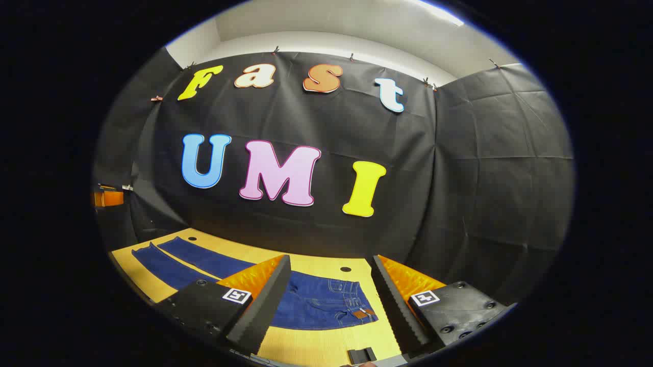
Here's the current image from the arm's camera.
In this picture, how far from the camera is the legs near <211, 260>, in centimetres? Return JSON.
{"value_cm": 50.7}
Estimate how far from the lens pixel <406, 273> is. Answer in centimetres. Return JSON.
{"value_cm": 9.9}
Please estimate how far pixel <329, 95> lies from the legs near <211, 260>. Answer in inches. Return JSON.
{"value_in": 39.6}
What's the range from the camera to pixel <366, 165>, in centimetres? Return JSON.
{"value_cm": 70.4}
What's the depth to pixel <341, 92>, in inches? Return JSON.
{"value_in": 25.9}
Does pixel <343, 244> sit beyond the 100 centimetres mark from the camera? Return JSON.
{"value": false}
